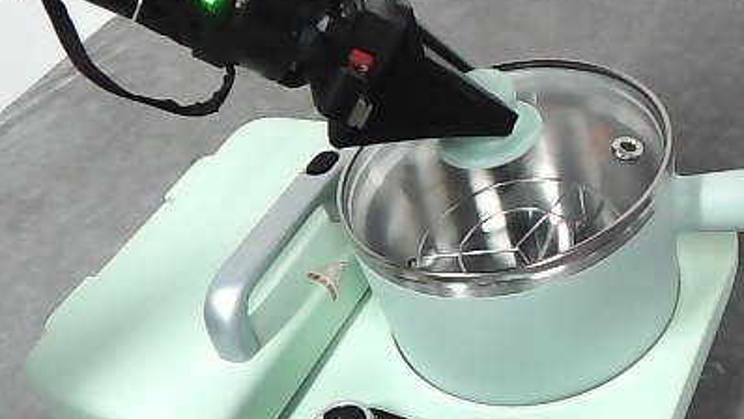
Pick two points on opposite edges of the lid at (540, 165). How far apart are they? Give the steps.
Real size ≈ 15.3 cm
Edge pixels: (351, 235), (669, 119)
Apparent size = √((669 - 351)² + (235 - 119)²) = 338 px
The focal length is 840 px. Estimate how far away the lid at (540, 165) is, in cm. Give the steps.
Depth = focal length × real size / apparent size = 840 × 15.3 / 338 = 38.0 cm
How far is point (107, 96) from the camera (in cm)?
92.2
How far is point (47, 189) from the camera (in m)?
0.81
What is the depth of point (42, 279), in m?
0.71
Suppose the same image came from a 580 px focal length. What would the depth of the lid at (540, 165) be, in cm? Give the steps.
Depth = focal length × real size / apparent size = 580 × 15.3 / 338 = 26.3 cm
